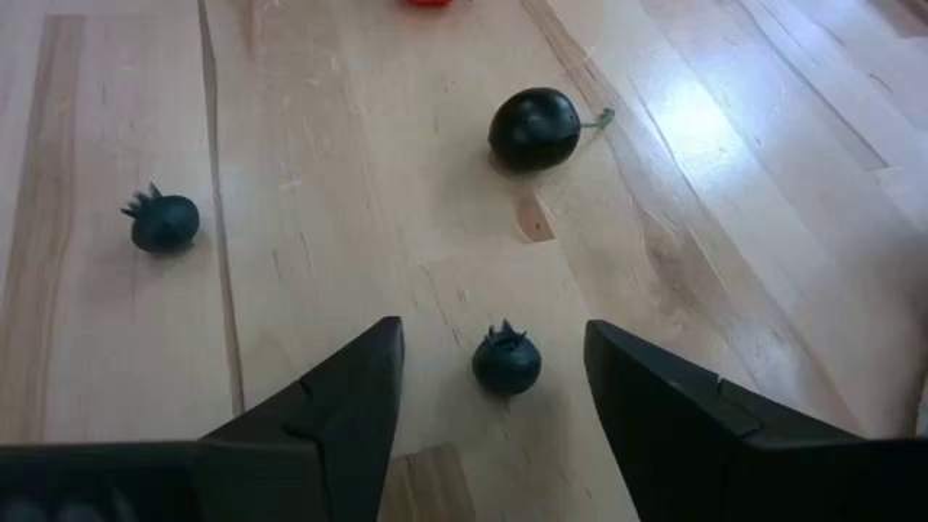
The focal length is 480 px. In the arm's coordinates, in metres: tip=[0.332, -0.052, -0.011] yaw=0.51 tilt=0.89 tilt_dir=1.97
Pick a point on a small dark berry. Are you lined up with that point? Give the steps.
Small dark berry: at (506, 361)
Where the gripper would land if lowered straight down: (507, 339)
Offset right in the image: about 0.000 m
Offset up in the image: about -0.006 m
Image right, in the arm's axes = (cos(yaw), sin(yaw)) = (cos(0.51), sin(0.51)) = (0.873, 0.488)
Image up, in the arm's axes = (-sin(yaw), cos(yaw)) = (-0.488, 0.873)
Move = offset right * image right + offset up * image up = 0.000 * (0.873, 0.488) + (-0.006) * (-0.488, 0.873) = (0.003, -0.005) m
New position = tip + move = (0.332, -0.052) + (0.003, -0.005) = (0.335, -0.057) m
Distance to move = sqrt(0.003^2 + (-0.005)^2) = 0.006 m
Lined up (within 0.02 m)? 0.006 < 0.02, so yes
